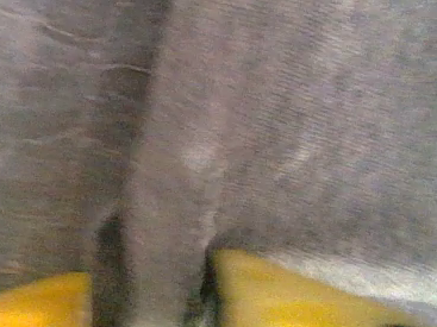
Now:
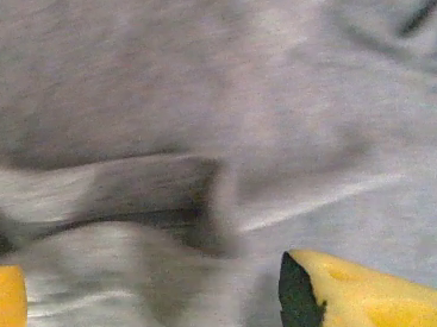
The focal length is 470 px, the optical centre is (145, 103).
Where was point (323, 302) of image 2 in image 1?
on the gripper
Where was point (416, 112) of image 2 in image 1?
out of view
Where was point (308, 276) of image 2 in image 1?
on the gripper
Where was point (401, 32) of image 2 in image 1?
out of view
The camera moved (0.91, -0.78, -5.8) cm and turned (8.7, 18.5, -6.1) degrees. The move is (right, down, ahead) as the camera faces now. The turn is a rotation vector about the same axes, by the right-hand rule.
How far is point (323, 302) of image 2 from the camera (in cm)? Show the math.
Match in image 1: it moves with the camera, so can't triangulate
Depth ≈ 7.1 cm
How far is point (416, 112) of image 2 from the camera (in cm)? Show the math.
Match in image 1: out of view, so can't triangulate
Depth ≈ 19.8 cm
